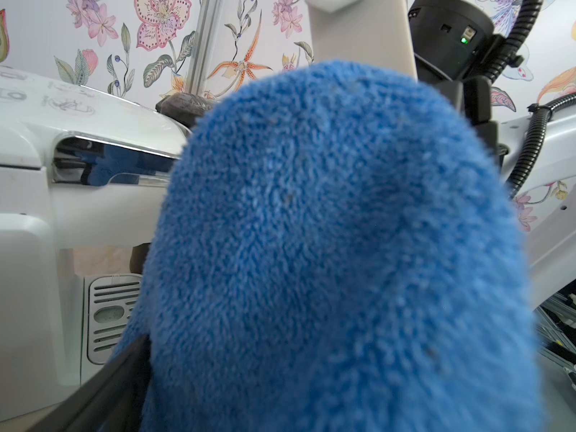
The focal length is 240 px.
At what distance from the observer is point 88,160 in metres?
0.132

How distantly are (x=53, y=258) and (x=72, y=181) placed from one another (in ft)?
0.170

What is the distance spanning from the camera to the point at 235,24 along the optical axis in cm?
64.2

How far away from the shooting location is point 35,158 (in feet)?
0.381

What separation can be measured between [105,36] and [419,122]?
64.8cm

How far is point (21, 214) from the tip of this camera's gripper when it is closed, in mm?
153

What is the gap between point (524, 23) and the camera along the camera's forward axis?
15.6cm

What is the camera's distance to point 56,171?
0.408 ft

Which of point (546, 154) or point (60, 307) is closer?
point (60, 307)

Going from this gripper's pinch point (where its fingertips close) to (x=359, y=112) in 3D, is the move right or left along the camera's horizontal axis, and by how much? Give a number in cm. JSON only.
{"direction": "right", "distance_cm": 2.0}

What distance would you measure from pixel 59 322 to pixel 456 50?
324 mm

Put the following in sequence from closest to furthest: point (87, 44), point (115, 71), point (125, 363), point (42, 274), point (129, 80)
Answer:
point (125, 363)
point (42, 274)
point (87, 44)
point (115, 71)
point (129, 80)

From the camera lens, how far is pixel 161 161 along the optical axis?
16.1 cm

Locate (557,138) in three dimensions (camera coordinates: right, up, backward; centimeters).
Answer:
(21.2, 5.8, -20.4)

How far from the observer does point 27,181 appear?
0.389ft

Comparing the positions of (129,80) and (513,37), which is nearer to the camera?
(513,37)

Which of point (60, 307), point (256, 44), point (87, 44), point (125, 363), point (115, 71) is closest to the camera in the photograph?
point (125, 363)

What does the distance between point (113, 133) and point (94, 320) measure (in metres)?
0.212

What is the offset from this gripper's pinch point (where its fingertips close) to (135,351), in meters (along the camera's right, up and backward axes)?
(-0.046, 0.005, 0.016)

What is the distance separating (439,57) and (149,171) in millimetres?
200

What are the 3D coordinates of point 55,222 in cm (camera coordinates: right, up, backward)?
(-14.0, -0.4, -13.7)

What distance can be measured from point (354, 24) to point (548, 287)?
1.259 feet

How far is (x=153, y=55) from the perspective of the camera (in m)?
0.566

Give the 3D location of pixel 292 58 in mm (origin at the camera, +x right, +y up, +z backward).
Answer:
(11, 388, -629)

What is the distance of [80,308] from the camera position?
0.251 m

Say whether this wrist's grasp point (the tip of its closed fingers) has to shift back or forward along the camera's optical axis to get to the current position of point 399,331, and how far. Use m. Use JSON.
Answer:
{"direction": "back", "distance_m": 0.049}
